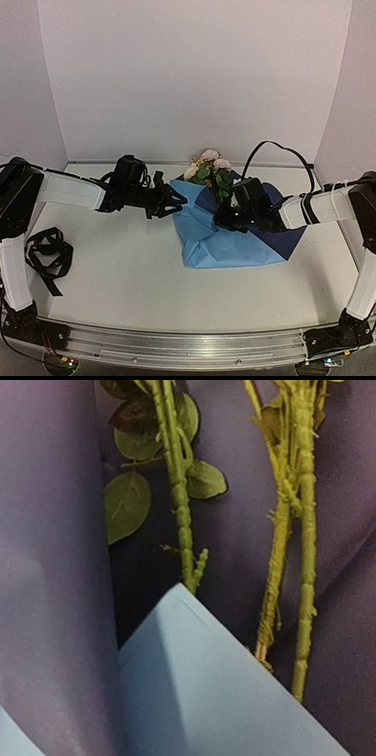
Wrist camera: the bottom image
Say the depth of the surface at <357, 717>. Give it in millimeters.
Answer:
about 137 millimeters
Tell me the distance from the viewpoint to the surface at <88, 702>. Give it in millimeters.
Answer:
about 76 millimeters
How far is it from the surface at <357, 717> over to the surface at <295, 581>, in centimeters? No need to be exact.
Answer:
about 6 centimeters
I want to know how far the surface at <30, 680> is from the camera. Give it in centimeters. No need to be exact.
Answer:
about 7 centimeters
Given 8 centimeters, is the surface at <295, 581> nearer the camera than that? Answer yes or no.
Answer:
no
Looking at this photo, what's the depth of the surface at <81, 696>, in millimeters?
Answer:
about 76 millimeters
